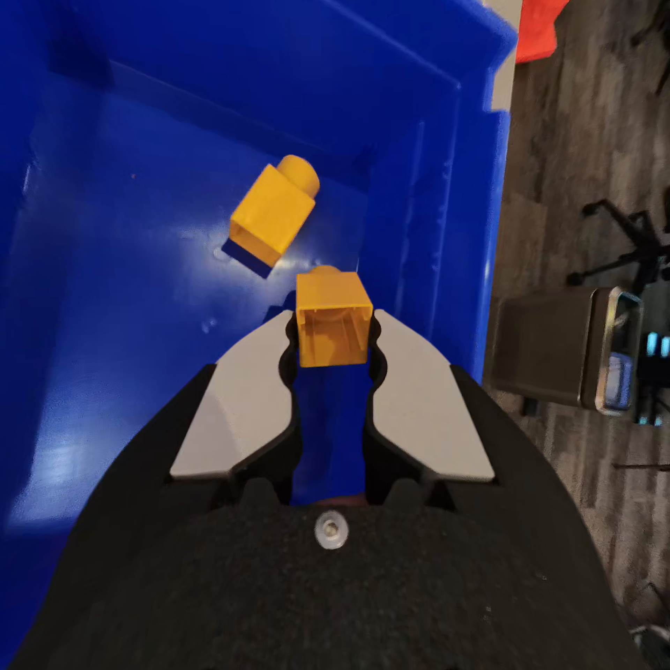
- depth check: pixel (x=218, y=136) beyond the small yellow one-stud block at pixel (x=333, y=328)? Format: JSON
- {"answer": true}
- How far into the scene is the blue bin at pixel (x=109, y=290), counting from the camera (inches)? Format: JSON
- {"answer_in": 5.9}
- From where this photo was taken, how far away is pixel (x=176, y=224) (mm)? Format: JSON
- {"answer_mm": 162}
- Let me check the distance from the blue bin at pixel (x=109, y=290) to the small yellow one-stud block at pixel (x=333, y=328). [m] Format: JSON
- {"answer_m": 0.124}
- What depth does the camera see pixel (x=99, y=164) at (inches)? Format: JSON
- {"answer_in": 5.8}
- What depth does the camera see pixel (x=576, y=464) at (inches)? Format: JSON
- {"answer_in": 59.4}
